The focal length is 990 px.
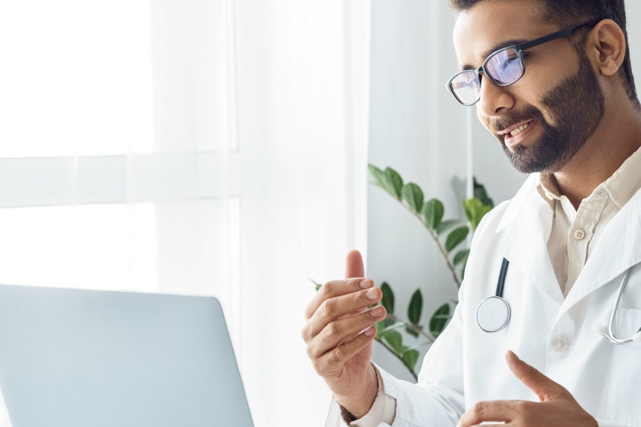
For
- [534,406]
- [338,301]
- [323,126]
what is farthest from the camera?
[323,126]

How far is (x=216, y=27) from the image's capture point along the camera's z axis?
234 cm

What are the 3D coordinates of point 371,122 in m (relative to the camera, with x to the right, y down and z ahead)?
(0.14, -0.25, 2.75)

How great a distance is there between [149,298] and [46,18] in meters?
1.33

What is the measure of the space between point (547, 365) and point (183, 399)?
30.7 inches

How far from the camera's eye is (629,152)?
170cm

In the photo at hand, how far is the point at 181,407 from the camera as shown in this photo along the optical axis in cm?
92

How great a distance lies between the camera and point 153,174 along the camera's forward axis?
2.23 m

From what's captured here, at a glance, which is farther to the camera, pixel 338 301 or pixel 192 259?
pixel 192 259

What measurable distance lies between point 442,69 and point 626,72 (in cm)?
116

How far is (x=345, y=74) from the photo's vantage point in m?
2.57

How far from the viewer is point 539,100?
1.66 meters

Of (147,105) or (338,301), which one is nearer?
(338,301)

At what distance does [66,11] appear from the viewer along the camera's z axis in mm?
2118

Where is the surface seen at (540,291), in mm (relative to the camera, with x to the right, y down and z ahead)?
(357, 126, 1589)

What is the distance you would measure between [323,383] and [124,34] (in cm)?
98

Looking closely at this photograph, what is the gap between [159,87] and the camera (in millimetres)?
2249

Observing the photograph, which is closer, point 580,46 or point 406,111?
point 580,46

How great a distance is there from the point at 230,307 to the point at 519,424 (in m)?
1.34

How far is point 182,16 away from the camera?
2275 millimetres

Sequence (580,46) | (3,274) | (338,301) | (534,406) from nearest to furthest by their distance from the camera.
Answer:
1. (534,406)
2. (338,301)
3. (580,46)
4. (3,274)

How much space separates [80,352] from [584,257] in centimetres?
92

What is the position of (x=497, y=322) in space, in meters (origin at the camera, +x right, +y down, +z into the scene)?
(0.29, 0.18, 1.63)
